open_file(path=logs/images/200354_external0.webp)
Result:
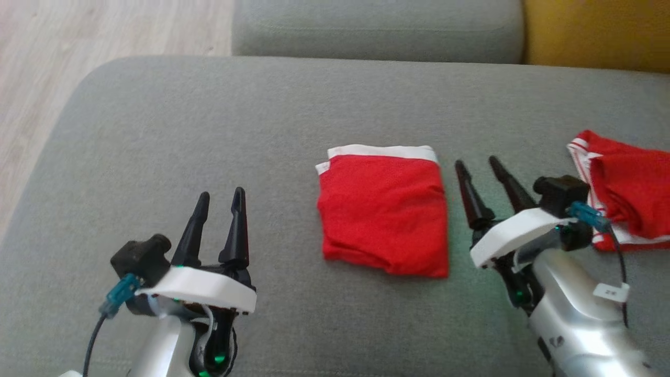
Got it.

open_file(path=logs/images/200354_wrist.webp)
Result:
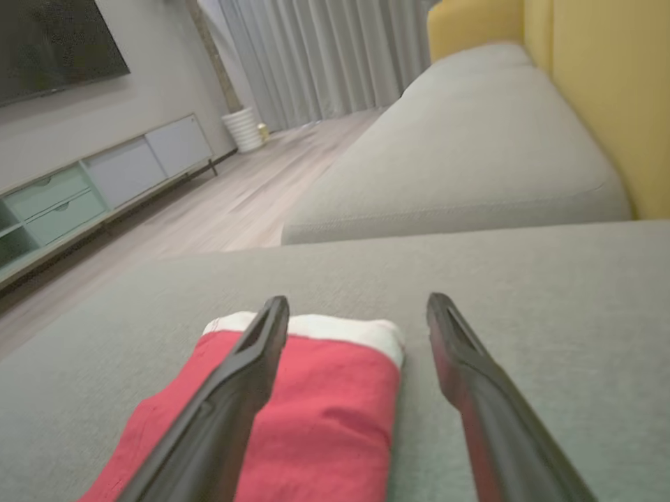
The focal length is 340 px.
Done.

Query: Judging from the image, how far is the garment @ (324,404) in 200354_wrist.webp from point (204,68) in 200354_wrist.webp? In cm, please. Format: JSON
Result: {"answer_cm": 384.5}
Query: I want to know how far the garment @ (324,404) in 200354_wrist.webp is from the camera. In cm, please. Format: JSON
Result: {"answer_cm": 16.1}
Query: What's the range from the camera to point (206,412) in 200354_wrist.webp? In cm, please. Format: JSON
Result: {"answer_cm": 6.8}
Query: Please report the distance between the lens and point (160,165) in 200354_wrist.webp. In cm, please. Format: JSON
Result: {"answer_cm": 253.1}
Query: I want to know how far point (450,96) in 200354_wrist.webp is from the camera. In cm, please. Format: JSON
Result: {"answer_cm": 101.1}
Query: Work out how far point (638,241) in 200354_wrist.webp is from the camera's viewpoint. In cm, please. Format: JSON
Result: {"answer_cm": 26.3}
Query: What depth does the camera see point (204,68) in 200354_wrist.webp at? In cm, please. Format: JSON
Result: {"answer_cm": 336.0}
